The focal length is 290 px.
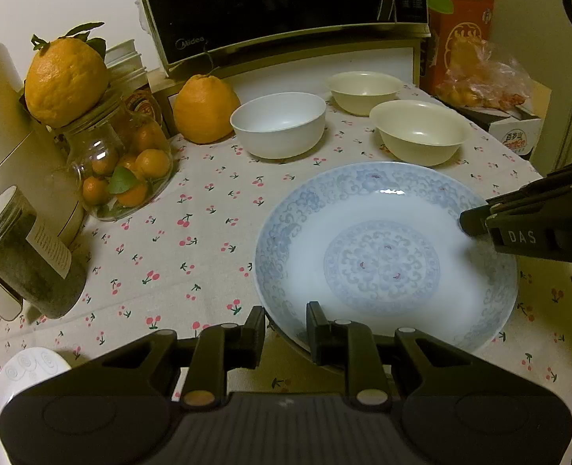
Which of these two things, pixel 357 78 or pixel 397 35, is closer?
pixel 357 78

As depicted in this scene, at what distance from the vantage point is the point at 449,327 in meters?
0.149

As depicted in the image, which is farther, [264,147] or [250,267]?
[264,147]

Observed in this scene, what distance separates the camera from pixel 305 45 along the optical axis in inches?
16.58

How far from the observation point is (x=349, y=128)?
35.6cm

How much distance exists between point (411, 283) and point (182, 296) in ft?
0.545

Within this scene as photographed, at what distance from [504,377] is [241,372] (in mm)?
150

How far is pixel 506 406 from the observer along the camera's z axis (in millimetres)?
44

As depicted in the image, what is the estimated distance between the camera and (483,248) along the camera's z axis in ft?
0.556

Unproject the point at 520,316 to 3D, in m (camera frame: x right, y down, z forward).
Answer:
(0.167, 0.058, 0.153)

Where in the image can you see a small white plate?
[15,390]

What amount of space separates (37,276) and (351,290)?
0.857 feet

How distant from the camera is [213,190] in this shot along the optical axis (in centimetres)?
30.4

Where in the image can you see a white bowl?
[280,124]

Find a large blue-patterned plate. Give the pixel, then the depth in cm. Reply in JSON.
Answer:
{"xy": [386, 260], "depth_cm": 19.1}

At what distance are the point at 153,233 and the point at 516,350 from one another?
32.0 cm

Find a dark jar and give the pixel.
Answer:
(27, 252)

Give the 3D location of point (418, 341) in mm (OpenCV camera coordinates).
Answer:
(43, 35, 84)

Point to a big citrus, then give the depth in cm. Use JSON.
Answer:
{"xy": [66, 81], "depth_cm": 18.6}

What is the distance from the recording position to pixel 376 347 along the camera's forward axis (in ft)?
0.268

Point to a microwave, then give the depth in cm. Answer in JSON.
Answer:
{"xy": [283, 12], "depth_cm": 32.5}

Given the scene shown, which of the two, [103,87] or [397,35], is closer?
[103,87]

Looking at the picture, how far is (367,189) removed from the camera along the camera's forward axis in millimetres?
230
